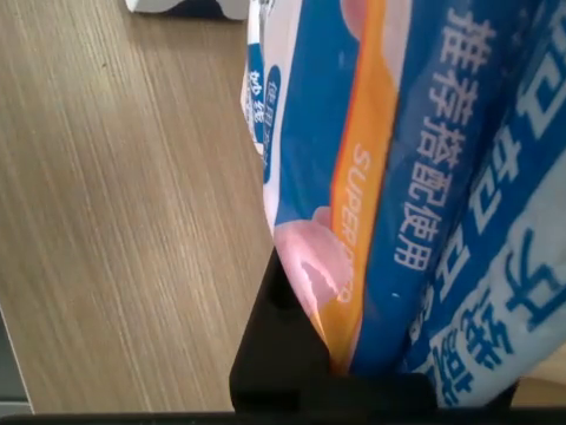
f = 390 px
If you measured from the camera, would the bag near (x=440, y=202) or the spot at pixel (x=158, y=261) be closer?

bag near (x=440, y=202)

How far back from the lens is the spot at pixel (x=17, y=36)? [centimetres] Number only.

27.3

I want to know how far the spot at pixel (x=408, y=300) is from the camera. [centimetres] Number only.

6.6

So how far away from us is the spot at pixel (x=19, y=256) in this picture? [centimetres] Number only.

25.8

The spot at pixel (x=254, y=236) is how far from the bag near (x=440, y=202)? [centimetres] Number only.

30.1

